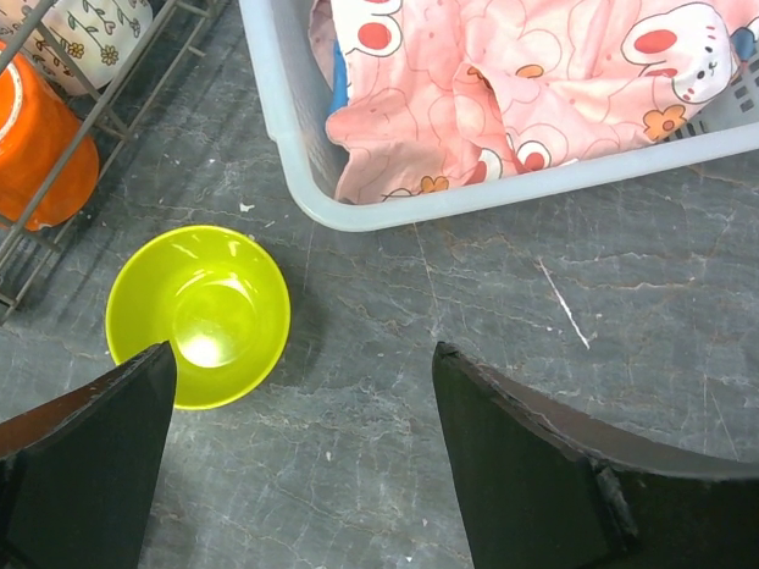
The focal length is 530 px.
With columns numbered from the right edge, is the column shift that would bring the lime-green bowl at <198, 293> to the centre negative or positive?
negative
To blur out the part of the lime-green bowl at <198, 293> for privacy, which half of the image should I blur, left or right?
left
